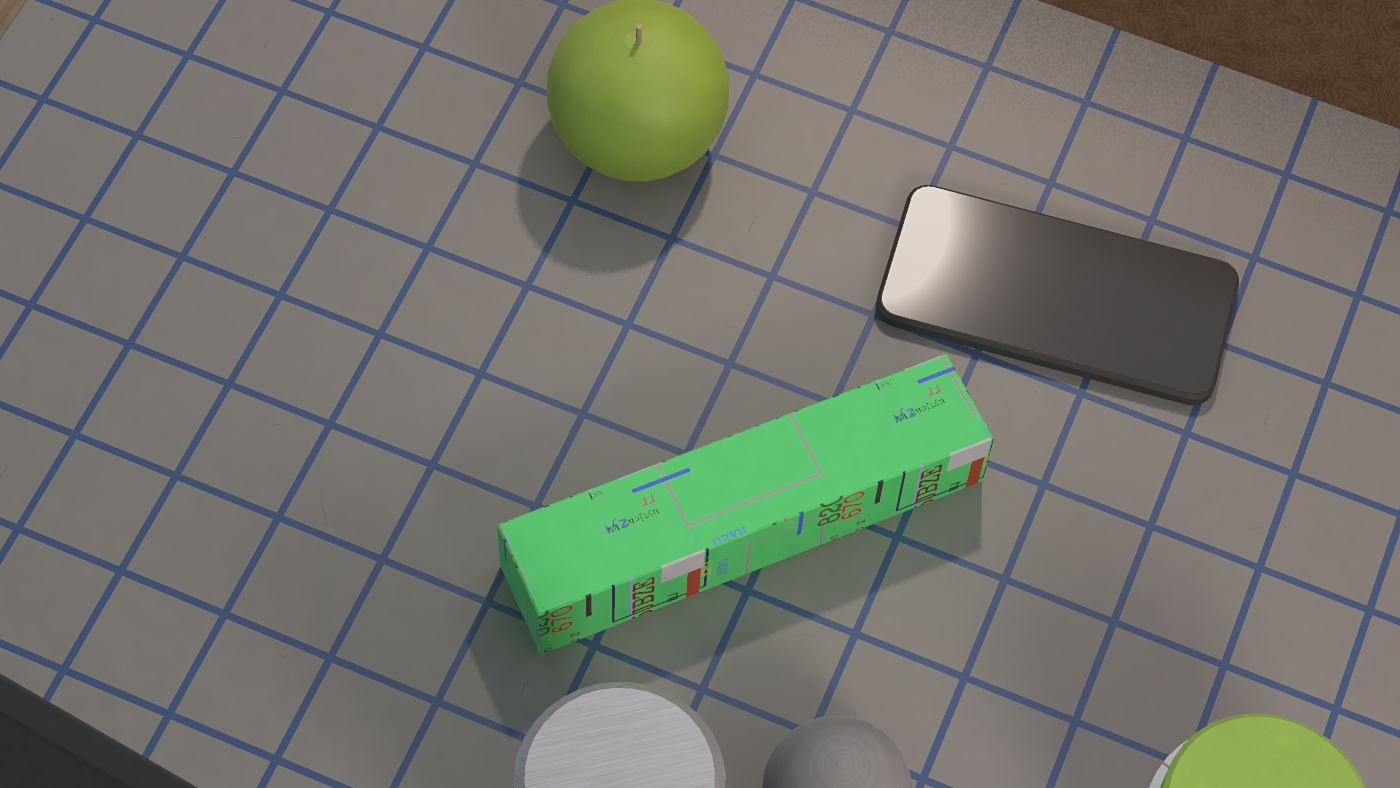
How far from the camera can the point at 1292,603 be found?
3.726 feet

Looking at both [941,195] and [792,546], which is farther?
[941,195]

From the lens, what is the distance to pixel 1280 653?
3.691ft

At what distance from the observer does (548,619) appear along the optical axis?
108.8 centimetres

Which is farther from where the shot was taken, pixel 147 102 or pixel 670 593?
pixel 147 102

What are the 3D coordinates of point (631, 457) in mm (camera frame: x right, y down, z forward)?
(-28, 26, 1158)

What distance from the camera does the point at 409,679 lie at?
3.637 feet

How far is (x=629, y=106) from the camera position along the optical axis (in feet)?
3.820

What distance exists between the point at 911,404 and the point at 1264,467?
0.155 m

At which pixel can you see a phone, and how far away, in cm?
[1059,294], 119.2 cm

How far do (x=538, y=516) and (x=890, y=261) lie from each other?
0.664 feet

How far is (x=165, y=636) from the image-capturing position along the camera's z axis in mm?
1114

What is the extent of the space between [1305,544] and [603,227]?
323 mm

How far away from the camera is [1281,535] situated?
1150 millimetres

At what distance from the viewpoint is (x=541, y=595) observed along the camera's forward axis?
42.70 inches

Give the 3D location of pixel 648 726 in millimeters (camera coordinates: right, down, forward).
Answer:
(-18, 116, 985)

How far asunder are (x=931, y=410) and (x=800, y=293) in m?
0.099
